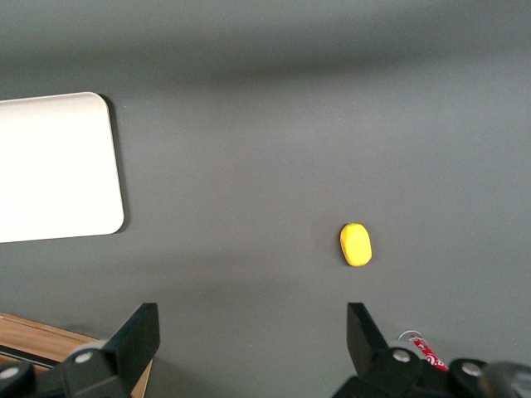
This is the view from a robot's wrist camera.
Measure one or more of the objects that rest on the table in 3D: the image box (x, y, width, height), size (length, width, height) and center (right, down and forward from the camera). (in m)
1. yellow oval object: [340, 223, 32, 44], [0.078, 0.050, 0.041], [0.163, 0.083, 0.585] m

